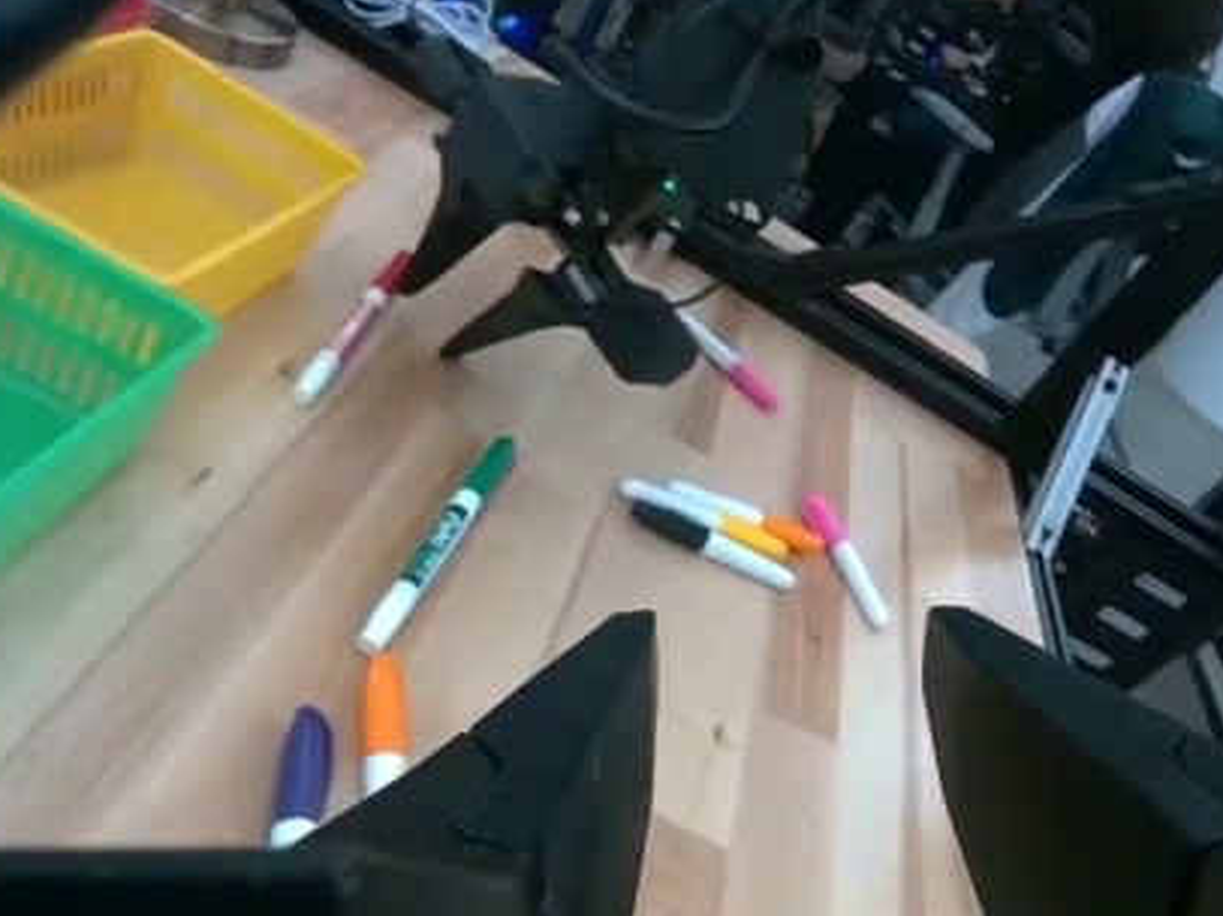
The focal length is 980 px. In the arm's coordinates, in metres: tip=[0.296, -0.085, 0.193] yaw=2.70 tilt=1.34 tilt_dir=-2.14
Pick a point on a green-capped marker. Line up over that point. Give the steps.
Green-capped marker: at (486, 477)
Spot straight below the gripper: below the picture
Gap right in the picture ≈ -0.021 m
Gap up in the picture ≈ 0.261 m
Picture right, in the arm's axes = (cos(yaw), sin(yaw)) = (cos(2.70), sin(2.70)) = (-0.904, 0.427)
Picture up, in the arm's axes = (-sin(yaw), cos(yaw)) = (-0.427, -0.904)
Move = gap right · picture right + gap up · picture up = -0.021 · (-0.904, 0.427) + 0.261 · (-0.427, -0.904) = (-0.092, -0.245) m
Target = tip + move = (0.296, -0.085) + (-0.092, -0.245) = (0.204, -0.330) m
Length of the move = √((-0.092)² + (-0.245)²) = 0.262 m
Lined up before moving (within 0.02 m)? 0.262 ≥ 0.02, so no
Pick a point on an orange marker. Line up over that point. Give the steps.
Orange marker: at (387, 706)
Spot straight below the gripper: below the picture
Gap right in the picture ≈ -0.026 m
Gap up in the picture ≈ 0.135 m
Picture right, in the arm's axes = (cos(yaw), sin(yaw)) = (cos(2.70), sin(2.70)) = (-0.904, 0.427)
Picture up, in the arm's axes = (-sin(yaw), cos(yaw)) = (-0.427, -0.904)
Move = gap right · picture right + gap up · picture up = -0.026 · (-0.904, 0.427) + 0.135 · (-0.427, -0.904) = (-0.034, -0.133) m
Target = tip + move = (0.296, -0.085) + (-0.034, -0.133) = (0.262, -0.218) m
Length of the move = √((-0.034)² + (-0.133)²) = 0.137 m
Lined up before moving (within 0.02 m)? 0.137 ≥ 0.02, so no
